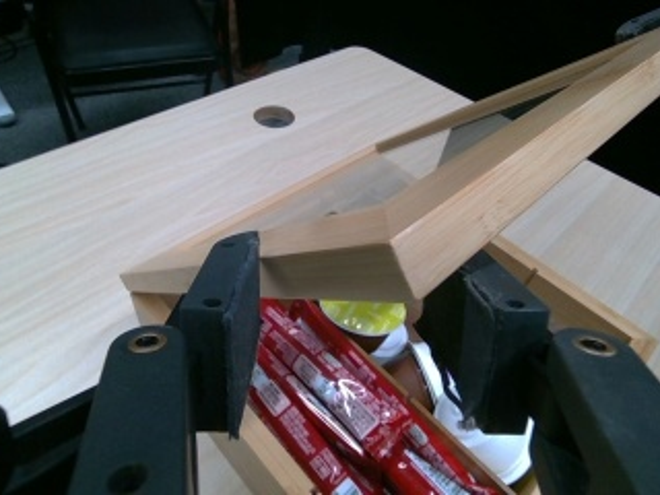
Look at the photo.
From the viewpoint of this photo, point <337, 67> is sixty-five centimetres away.
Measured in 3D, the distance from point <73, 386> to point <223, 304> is twenty-eight centimetres.
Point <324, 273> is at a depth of nine centimetres.
